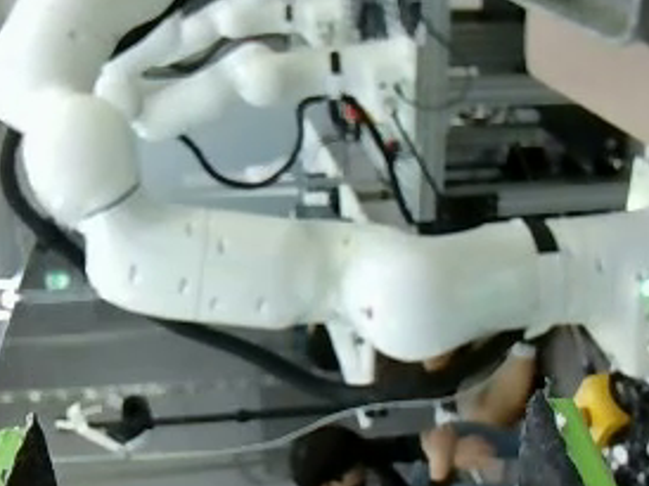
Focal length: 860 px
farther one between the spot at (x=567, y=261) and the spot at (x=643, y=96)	The spot at (x=567, y=261)
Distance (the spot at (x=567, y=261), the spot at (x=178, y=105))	1.30 metres
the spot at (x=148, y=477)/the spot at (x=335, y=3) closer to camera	The spot at (x=335, y=3)
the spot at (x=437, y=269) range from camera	0.81 metres
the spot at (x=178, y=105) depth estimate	1.96 metres
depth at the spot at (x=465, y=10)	2.44 metres
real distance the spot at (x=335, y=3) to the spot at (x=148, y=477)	3.13 metres
